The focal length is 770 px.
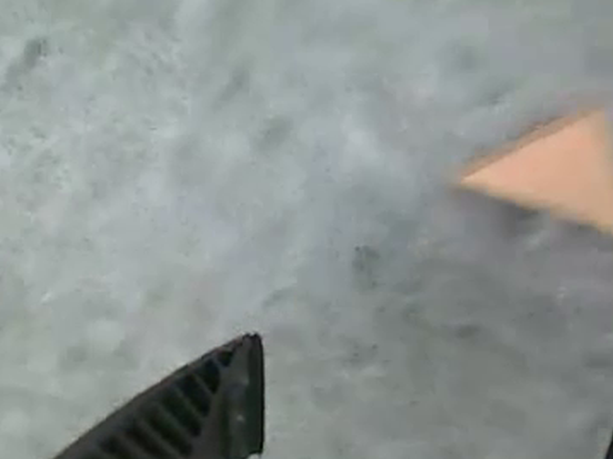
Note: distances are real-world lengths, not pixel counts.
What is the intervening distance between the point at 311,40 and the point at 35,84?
59 millimetres

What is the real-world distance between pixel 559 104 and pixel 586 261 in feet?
0.12

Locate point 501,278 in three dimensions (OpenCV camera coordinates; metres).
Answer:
(0.046, 0.012, 0.180)

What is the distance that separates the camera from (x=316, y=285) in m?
0.17

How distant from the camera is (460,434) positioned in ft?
0.59

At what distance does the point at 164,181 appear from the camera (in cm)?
16.6

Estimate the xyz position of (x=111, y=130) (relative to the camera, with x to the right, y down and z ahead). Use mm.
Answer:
(-41, -21, 164)

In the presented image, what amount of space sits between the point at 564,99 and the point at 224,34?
79 millimetres

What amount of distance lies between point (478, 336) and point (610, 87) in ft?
0.22

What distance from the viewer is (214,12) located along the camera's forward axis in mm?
165

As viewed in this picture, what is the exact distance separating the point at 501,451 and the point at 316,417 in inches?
1.81

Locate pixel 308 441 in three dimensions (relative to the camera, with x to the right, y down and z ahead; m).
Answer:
(0.000, 0.048, 0.175)

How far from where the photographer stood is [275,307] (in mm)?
172

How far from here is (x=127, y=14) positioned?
0.16 m

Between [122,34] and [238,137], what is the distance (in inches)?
1.26

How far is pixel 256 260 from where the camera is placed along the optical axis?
0.559 ft

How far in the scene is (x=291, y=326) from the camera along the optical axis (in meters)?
0.17

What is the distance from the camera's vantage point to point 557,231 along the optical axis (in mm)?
181
